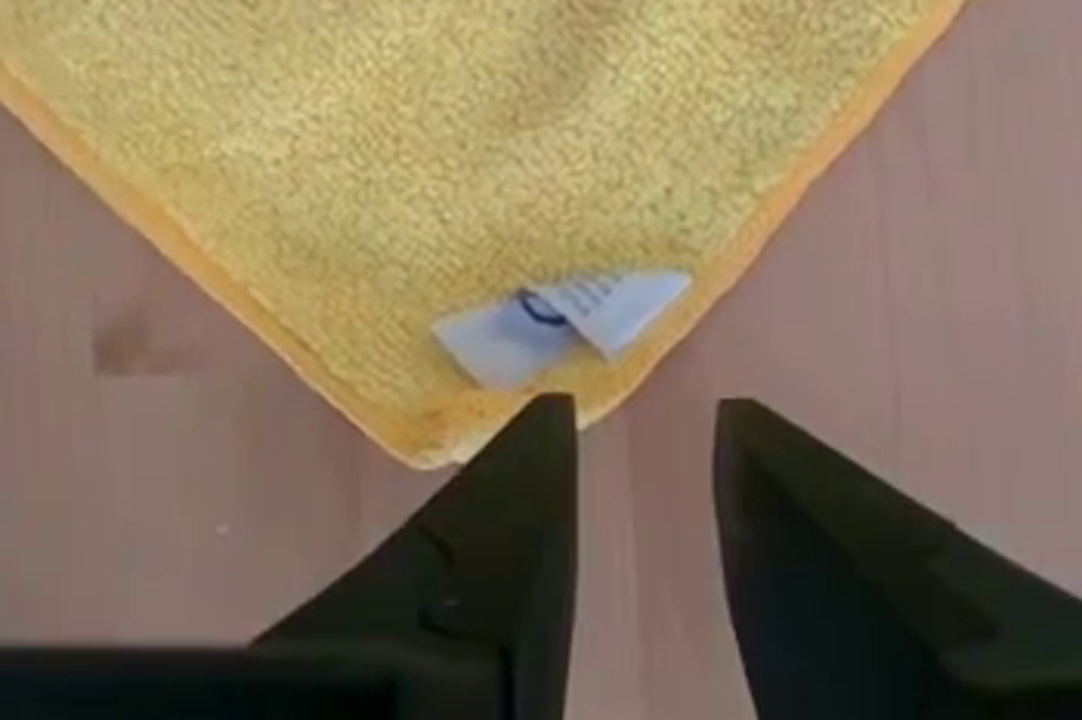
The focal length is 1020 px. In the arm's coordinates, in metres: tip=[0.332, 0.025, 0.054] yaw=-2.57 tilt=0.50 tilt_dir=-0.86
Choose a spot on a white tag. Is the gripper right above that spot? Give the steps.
White tag: pixel (564, 319)
Spot straight below the gripper: (651, 448)
Offset right in the image ≈ -0.015 m
Offset up in the image ≈ 0.021 m
Image right, in the arm's axes = (cos(yaw), sin(yaw)) = (cos(-2.57), sin(-2.57)) = (-0.841, -0.541)
Image up, in the arm's axes = (-sin(yaw), cos(yaw)) = (0.541, -0.841)
Move = offset right × image right + offset up × image up = -0.015 × (-0.841, -0.541) + 0.021 × (0.541, -0.841) = (0.024, -0.010) m
Target = tip + move = (0.332, 0.025) + (0.024, -0.010) = (0.356, 0.015) m
Length of the move = √(0.024² + (-0.010)²) = 0.026 m
Lined up (within 0.02 m)? 0.026 ≥ 0.02, so no
